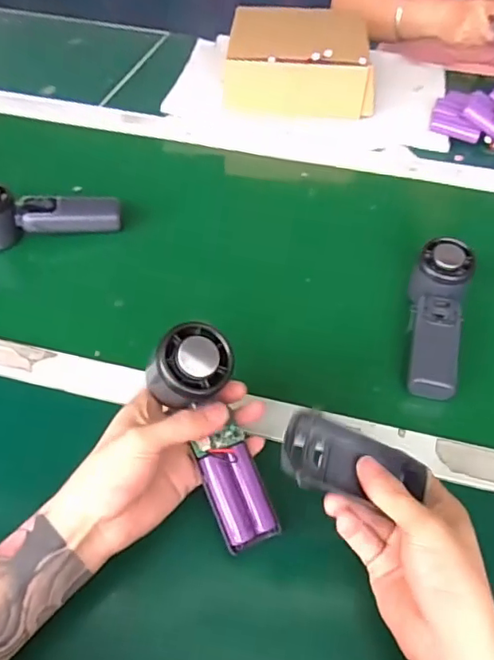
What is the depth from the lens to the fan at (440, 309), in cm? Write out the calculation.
Opposite edges: (448, 237), (424, 398)
Physical span parallel to the image plane ≈ 15.3 cm
Span in the image = √((448 − 424)² + (398 − 237)²) = 163 px
Focal length ≈ 550 px
Depth = focal length × physical span ÷ span in the image = 550 × 15.3 ÷ 163 = 51.6 cm
